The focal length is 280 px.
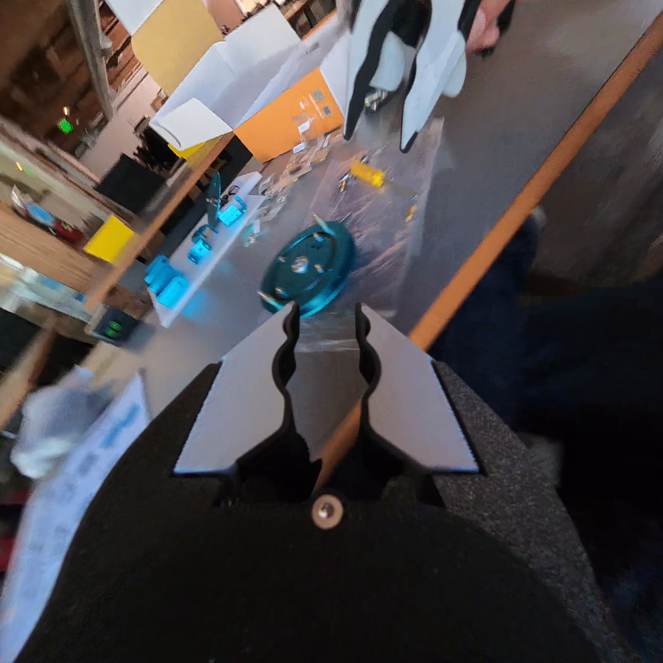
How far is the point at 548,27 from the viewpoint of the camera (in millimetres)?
292

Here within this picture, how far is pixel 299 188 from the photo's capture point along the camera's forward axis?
1.519ft

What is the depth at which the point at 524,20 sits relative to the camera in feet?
1.066

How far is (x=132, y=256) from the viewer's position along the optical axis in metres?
1.189

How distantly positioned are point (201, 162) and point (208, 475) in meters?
1.470

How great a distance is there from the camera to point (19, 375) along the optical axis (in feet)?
4.511

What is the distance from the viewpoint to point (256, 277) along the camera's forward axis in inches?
15.63

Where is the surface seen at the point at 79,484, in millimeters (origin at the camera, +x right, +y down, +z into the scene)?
(-363, 222, 402)

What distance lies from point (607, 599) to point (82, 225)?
5.707 meters

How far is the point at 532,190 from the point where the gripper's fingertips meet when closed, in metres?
0.193

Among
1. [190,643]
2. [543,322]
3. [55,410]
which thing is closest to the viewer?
[190,643]

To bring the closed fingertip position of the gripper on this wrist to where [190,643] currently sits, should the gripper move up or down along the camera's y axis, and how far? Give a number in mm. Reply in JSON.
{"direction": "down", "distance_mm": 57}

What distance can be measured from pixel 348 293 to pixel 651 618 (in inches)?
11.87

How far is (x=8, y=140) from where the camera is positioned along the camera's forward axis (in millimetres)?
4511

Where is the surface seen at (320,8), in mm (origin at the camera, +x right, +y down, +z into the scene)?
(-143, -4106, 3539)

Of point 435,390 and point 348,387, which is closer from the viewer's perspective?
point 435,390

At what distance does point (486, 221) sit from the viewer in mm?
218

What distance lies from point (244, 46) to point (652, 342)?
1.092m

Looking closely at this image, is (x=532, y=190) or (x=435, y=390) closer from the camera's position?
(x=435, y=390)

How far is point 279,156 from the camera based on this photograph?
61.7 cm

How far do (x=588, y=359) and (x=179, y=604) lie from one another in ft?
1.094

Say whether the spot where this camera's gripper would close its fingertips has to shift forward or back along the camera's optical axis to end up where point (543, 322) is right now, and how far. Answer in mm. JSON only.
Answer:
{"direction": "forward", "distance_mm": 142}

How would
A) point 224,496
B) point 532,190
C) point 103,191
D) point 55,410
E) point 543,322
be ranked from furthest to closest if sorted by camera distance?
point 103,191 → point 55,410 → point 543,322 → point 532,190 → point 224,496

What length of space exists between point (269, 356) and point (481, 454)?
6.7cm

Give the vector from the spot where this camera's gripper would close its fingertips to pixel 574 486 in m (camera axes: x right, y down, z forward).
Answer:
(0.207, 0.146, 0.084)

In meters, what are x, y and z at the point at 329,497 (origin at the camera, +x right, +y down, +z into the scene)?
(0.000, 0.033, 0.055)

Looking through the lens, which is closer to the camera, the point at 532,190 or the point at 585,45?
the point at 532,190
